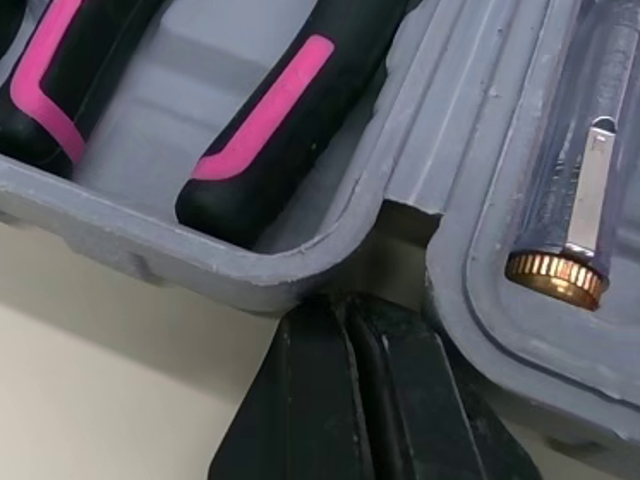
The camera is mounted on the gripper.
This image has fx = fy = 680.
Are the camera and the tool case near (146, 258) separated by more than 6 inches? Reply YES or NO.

NO

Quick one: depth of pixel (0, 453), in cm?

9 centimetres

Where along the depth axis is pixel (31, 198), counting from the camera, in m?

0.08 metres

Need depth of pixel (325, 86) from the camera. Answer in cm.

9 centimetres

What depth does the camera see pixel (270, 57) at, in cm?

11 centimetres

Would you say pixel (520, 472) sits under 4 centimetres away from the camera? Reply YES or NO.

NO

